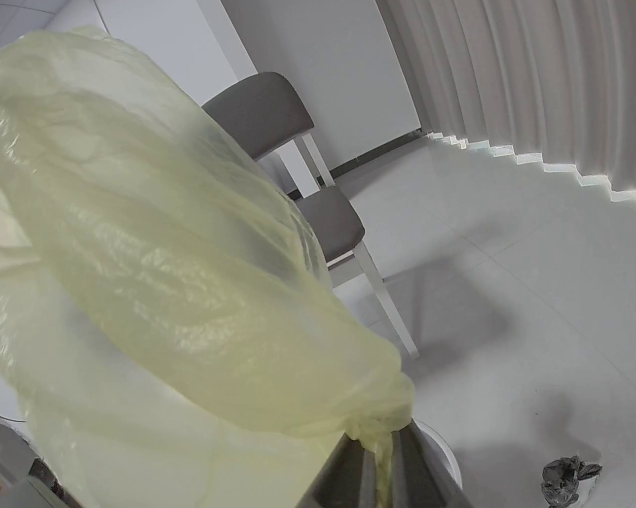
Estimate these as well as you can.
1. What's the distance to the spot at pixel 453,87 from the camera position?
roughly 1.407 m
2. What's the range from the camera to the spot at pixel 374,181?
roughly 1.842 m
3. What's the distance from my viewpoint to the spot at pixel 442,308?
roughly 0.712 m
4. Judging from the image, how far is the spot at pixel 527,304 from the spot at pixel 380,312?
roughly 0.474 m
